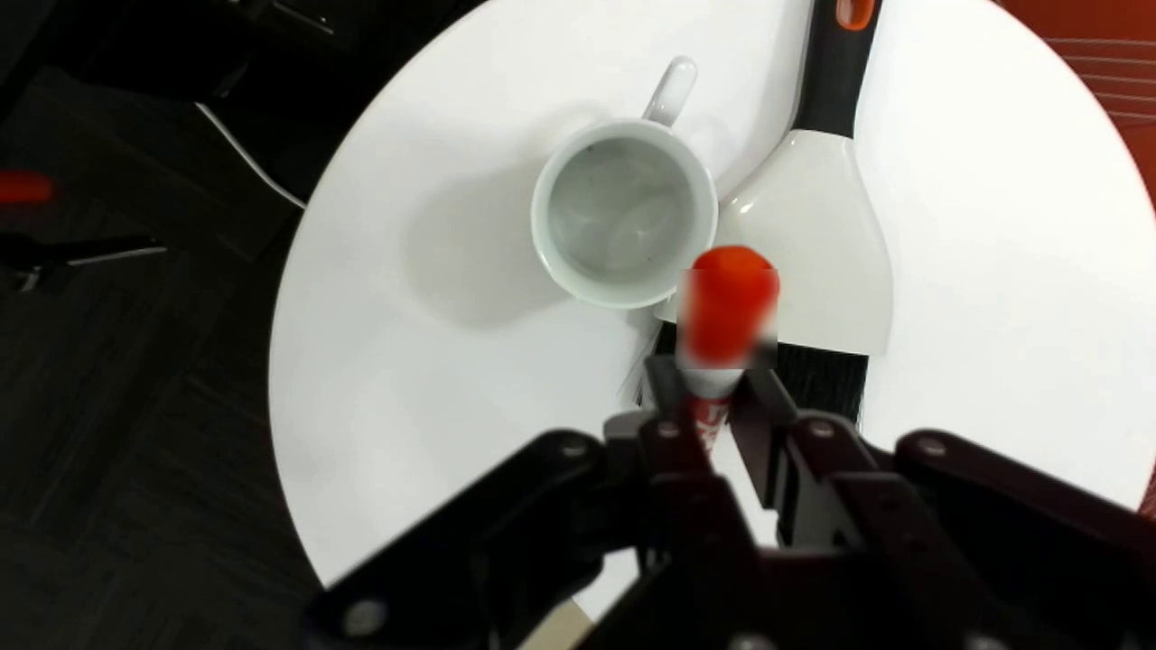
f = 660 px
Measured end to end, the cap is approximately 28mm.
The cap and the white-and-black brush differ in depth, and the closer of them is the cap.
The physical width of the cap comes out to 18mm.
